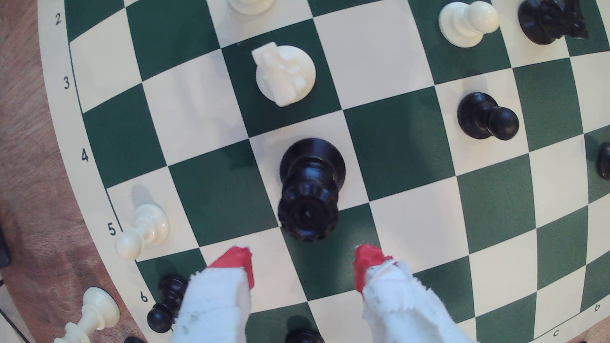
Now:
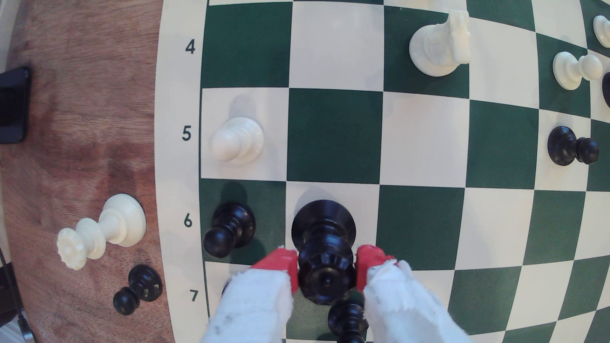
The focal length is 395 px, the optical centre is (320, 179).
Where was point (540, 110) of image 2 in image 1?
[437, 86]
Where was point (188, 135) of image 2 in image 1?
[113, 231]
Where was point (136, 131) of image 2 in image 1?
[79, 237]
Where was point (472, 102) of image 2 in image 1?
[346, 112]
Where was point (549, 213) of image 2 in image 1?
[484, 193]
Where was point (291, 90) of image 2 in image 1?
[170, 167]
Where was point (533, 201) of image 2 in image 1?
[459, 189]
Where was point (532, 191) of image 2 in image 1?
[454, 179]
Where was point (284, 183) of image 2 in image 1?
[198, 249]
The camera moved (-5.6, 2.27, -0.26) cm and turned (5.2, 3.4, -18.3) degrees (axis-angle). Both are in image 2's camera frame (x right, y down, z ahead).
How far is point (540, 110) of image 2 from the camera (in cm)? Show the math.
Match in image 1: (437, 86)
Lens distortion: too large to triangulate
Depth ≈ 14.8 cm
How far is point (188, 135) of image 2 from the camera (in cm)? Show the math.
Match in image 1: (113, 231)
Lens distortion: too large to triangulate
Depth ≈ 15.3 cm
